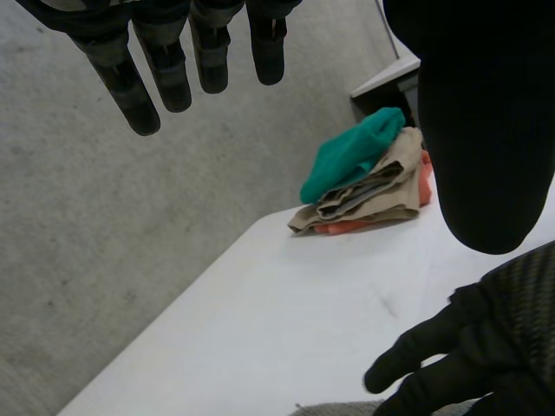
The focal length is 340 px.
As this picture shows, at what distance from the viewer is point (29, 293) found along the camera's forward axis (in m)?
0.554

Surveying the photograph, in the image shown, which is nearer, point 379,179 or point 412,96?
point 379,179

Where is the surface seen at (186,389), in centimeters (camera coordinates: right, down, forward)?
(-11.9, 23.0, 43.5)

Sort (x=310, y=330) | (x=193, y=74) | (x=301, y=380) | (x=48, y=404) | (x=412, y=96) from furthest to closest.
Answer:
1. (x=412, y=96)
2. (x=193, y=74)
3. (x=48, y=404)
4. (x=310, y=330)
5. (x=301, y=380)

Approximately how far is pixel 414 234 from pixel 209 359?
0.346 m

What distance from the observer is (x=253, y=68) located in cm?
114.4

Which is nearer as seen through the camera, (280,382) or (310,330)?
(280,382)

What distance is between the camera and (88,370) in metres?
0.595

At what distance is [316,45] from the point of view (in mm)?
1540

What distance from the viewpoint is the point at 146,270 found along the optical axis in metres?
0.714

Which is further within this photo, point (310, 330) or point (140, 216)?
point (140, 216)

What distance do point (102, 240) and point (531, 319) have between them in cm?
68.7

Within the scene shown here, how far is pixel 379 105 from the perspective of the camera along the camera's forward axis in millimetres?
1890

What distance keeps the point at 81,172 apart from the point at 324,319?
0.538 meters

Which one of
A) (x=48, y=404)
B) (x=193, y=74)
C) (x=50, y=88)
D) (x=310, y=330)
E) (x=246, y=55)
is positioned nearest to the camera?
(x=310, y=330)

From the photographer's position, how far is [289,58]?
133.0 cm

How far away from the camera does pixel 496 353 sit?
5.35 inches

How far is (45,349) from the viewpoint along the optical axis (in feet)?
1.822

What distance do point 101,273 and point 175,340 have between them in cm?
20.4

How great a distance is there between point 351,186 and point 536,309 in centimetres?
46.9

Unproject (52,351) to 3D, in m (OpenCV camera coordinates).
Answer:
(-0.377, 0.235, 0.562)

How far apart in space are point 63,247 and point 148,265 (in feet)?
0.549

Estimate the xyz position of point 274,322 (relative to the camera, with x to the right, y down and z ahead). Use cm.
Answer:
(-0.5, 15.6, 47.5)
